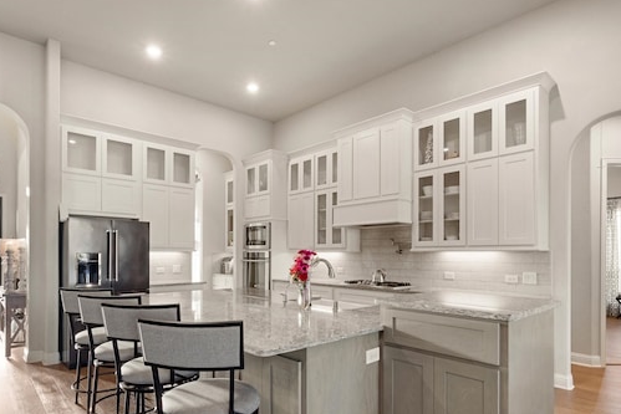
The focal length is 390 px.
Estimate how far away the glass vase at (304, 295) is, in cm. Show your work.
Endpoints: (305, 281), (305, 309)
True size ≈ 19.2 cm
Size in pixels = 309 − 281 = 28 px
Depth = focal length × true size ÷ size in pixels = 390 × 19.2 ÷ 28 = 267.4 cm
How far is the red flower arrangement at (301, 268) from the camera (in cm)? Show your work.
Endpoints: (307, 249), (296, 282)
True size ≈ 22.5 cm
Size in pixels = √((307 − 296)² + (282 − 249)²) = 35 px
Depth = focal length × true size ÷ size in pixels = 390 × 22.5 ÷ 35 = 250.7 cm
